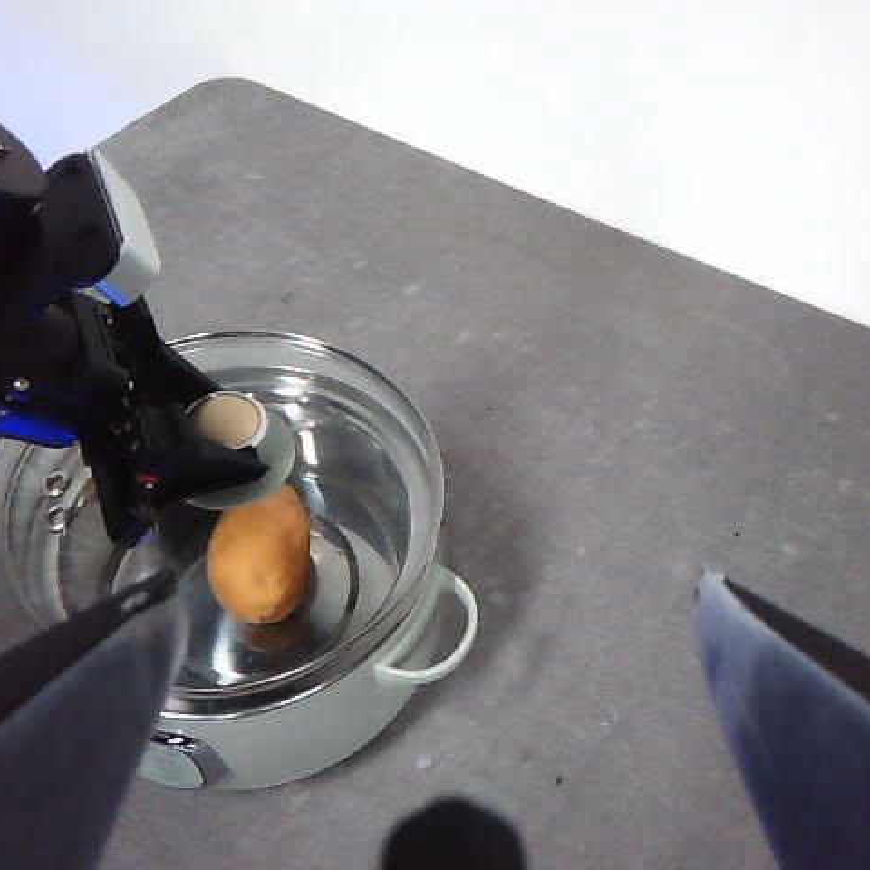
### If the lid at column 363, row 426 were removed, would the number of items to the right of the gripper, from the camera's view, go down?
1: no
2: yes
1

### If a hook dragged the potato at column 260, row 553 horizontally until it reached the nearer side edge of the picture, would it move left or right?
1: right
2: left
2

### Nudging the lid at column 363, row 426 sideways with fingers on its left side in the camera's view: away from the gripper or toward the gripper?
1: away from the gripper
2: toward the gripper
2

